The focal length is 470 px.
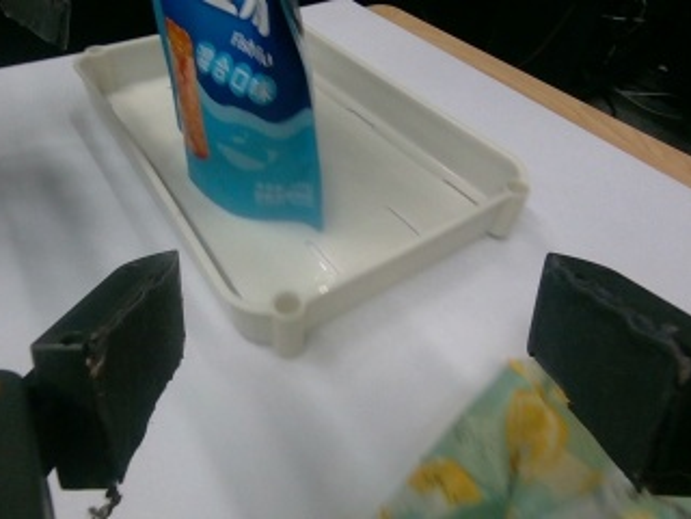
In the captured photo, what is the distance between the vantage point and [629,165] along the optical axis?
387 mm

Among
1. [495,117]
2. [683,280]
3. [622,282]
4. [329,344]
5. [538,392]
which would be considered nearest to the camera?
[622,282]

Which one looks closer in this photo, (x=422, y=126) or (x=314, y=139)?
(x=314, y=139)

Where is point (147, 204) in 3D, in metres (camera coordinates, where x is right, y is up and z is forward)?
(-0.136, 0.038, 0.312)

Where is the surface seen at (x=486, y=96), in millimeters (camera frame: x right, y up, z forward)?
(131, 152, 448)

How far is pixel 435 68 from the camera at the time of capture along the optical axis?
0.481 metres

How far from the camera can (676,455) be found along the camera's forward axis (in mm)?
68

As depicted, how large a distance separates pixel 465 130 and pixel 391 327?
0.155m

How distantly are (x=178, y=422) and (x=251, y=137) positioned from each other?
15.0cm

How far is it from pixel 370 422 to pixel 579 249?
0.188m

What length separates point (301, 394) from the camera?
0.229 metres

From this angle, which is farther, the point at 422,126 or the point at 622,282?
the point at 422,126

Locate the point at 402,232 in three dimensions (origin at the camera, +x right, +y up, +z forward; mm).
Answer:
(37, 18, 309)

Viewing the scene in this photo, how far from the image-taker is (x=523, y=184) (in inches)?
11.50

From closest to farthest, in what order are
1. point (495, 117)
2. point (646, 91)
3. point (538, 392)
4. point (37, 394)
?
1. point (37, 394)
2. point (538, 392)
3. point (495, 117)
4. point (646, 91)

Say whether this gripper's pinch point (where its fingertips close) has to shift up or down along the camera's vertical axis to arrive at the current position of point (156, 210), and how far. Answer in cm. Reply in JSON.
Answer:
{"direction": "up", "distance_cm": 3.9}

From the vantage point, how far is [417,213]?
12.70 inches

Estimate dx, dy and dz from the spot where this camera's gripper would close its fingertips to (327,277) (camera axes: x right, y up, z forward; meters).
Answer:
(-0.012, -0.004, 0.165)

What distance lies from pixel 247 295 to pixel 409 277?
9.6 centimetres

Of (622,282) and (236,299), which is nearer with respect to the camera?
(622,282)

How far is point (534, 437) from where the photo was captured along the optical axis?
0.196 metres

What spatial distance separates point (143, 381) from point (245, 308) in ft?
0.469

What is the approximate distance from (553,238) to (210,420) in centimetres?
24.3

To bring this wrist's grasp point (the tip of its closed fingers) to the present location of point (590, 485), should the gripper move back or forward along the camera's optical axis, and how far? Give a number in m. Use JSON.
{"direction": "forward", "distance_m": 0.055}

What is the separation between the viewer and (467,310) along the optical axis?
0.273 m

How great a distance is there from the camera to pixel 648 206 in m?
0.353

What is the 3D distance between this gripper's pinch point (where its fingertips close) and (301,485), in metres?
0.127
